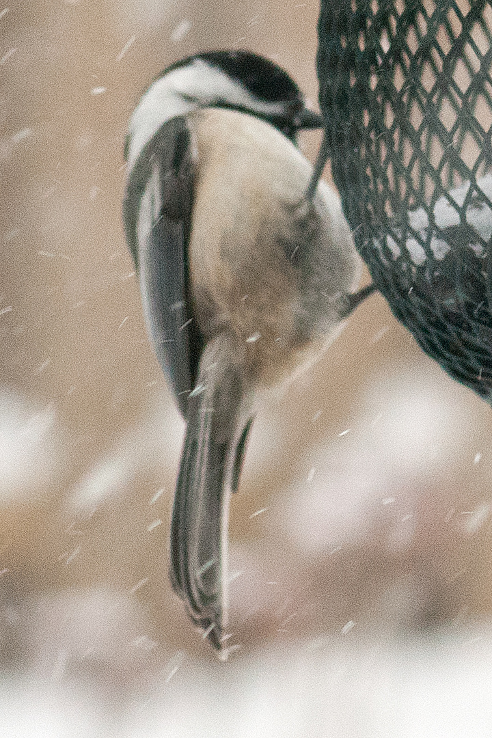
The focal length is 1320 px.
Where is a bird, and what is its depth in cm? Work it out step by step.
Pixel: (229, 280)
Edge pixels: (216, 648), (234, 50)
Size in the image = sqrt((234 - 216)^2 + (648 - 50)^2) = 598 px
Physical size ≈ 12.1 cm
Depth = focal length * physical size / size in the image = 1320 * 12.1 / 598 = 26.7 cm
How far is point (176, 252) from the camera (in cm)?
26.6
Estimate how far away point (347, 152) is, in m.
0.223
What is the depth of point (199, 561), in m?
0.265
